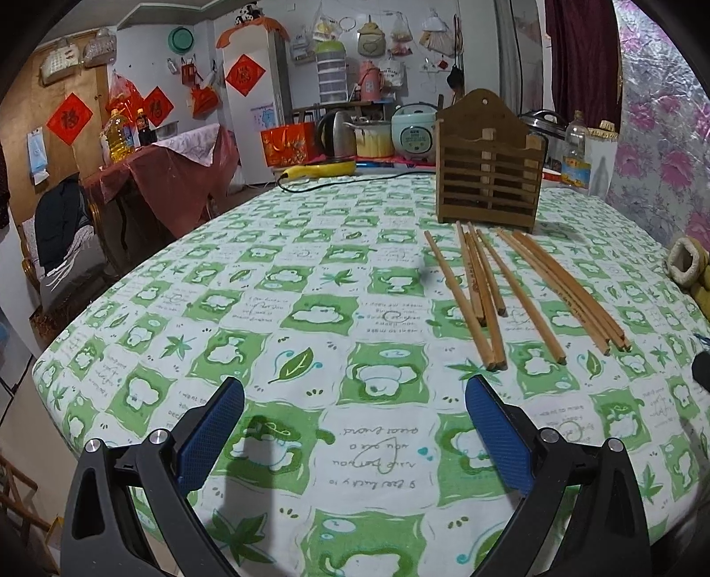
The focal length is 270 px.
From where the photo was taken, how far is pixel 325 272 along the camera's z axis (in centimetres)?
23.0

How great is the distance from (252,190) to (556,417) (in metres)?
2.83

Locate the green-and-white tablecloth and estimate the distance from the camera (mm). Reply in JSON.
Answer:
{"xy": [283, 311], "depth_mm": 185}

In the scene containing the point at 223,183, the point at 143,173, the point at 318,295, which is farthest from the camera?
the point at 223,183

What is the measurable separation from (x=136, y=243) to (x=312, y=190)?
1936 mm

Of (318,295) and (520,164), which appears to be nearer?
(318,295)

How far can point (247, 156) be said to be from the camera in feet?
7.42

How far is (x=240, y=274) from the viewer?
0.770 ft

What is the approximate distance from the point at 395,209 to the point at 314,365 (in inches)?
12.03

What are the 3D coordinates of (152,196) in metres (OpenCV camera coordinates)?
(-1.076, -0.561, 1.064)

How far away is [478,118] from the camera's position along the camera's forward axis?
0.962ft

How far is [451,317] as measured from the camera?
0.18 meters

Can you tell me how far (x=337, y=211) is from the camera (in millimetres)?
385

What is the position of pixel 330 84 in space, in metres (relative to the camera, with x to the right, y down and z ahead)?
(-0.210, -1.745, 1.666)

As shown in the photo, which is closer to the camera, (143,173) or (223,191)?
(143,173)

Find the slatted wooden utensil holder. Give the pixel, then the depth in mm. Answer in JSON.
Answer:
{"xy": [488, 182], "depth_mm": 297}

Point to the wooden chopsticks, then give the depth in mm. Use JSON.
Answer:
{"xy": [519, 290], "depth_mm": 192}

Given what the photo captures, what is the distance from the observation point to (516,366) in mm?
135

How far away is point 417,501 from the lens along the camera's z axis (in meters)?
0.08

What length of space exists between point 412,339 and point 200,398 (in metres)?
0.12
